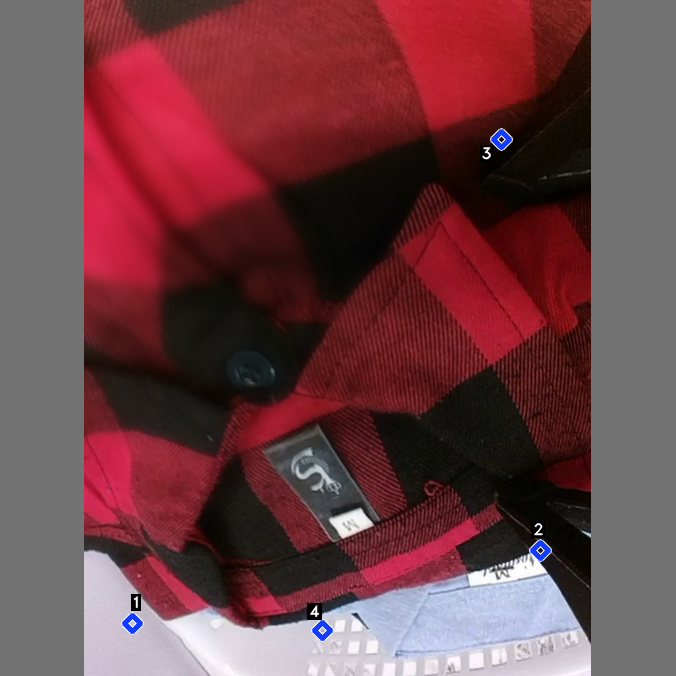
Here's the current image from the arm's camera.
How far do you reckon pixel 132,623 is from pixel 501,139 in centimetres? approximately 52.1 cm
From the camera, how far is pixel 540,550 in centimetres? approximately 6.4 cm
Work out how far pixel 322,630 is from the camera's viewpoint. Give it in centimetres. approximately 25.3 cm
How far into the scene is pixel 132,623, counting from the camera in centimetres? approximately 29.6 cm
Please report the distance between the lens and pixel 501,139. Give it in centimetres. approximately 7.3 cm
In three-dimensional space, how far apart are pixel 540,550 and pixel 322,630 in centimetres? approximately 28.4 cm
